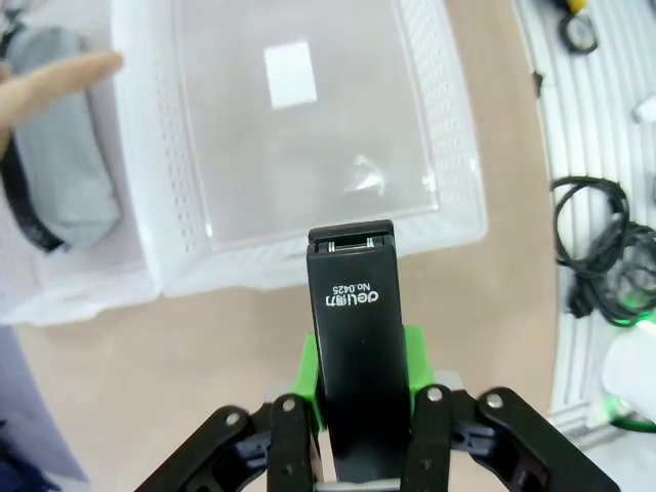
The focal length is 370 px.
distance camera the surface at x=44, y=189 23.0 centimeters
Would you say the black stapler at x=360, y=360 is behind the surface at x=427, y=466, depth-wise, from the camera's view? yes
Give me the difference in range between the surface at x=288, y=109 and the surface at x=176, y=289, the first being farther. 4.3 centimeters
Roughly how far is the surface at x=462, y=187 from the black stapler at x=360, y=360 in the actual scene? 15.7 centimeters
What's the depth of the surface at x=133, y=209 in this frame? 29.5 centimeters
